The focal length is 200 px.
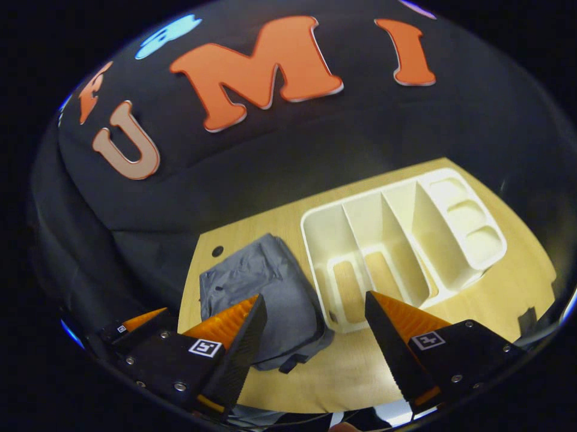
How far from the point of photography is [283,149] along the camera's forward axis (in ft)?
1.64

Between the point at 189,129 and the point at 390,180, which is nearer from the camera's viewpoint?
the point at 189,129

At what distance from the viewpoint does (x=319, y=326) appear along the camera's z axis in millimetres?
299

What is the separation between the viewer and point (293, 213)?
64.1 centimetres

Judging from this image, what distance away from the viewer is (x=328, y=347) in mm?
300

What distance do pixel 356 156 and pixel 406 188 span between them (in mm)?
260

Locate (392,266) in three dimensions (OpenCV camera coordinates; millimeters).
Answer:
(227, 128, 369)

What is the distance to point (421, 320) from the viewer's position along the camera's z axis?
7.4cm

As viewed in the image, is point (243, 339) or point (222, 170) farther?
point (222, 170)

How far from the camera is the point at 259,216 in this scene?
70.2 centimetres

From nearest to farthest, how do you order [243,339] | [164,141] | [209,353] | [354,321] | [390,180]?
[209,353], [243,339], [354,321], [164,141], [390,180]

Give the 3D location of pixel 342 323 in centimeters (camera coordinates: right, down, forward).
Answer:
(10.7, 25.2, 32.8)

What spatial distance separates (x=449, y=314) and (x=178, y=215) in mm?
879

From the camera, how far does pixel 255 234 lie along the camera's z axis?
2.113 feet

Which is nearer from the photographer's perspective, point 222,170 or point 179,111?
point 179,111

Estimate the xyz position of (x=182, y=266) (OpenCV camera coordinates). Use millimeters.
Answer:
(-474, 247, 734)

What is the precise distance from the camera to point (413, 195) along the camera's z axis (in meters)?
0.33

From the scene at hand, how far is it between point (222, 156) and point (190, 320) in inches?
22.73

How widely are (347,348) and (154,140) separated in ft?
2.43

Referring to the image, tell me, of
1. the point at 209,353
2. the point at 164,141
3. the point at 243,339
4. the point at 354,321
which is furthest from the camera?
the point at 164,141

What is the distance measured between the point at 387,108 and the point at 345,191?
1.091 feet

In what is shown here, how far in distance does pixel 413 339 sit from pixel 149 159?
2.166 ft

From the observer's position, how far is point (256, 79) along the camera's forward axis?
0.31 meters
